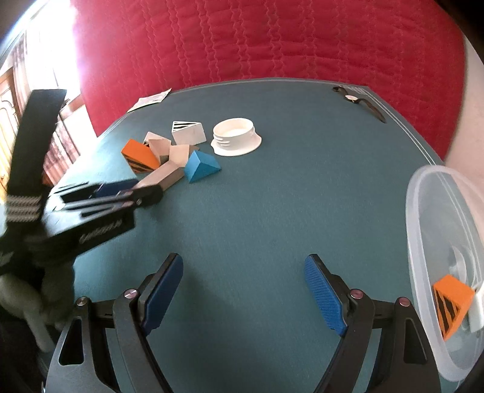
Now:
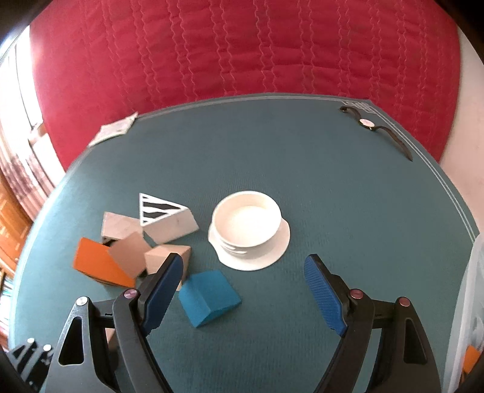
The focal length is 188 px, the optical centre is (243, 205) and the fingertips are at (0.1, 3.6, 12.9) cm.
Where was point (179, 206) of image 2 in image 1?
[195, 123]
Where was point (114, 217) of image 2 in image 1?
[153, 135]
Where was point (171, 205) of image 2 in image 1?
[191, 123]
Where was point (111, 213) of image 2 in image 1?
[151, 133]
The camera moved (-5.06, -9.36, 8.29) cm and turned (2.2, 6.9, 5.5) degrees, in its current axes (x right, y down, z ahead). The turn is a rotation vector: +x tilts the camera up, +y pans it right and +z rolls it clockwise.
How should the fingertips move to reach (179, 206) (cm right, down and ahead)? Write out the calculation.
Match in image 1: (195, 123)
Lens distortion: too large to triangulate
Estimated depth ≈ 13.7 cm
Right of the camera ≈ -4.9 cm
Down from the camera ≈ 0.1 cm
From the fingertips = (right, down, depth) − fingertips = (-4.9, 0.1, 13.7) − (0.1, 3.6, 12.9) = (-5.0, -3.5, 0.8) cm
Between the fingers? no
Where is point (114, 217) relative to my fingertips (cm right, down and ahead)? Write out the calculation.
Match in image 1: (153, 135)
Lens distortion: too large to triangulate
Estimated depth ≈ 14.7 cm
Right of the camera ≈ -12.2 cm
Down from the camera ≈ 1.1 cm
From the fingertips = (right, down, depth) − fingertips = (-12.2, 1.1, 14.7) − (0.1, 3.6, 12.9) = (-12.3, -2.5, 1.8) cm
Between the fingers? no
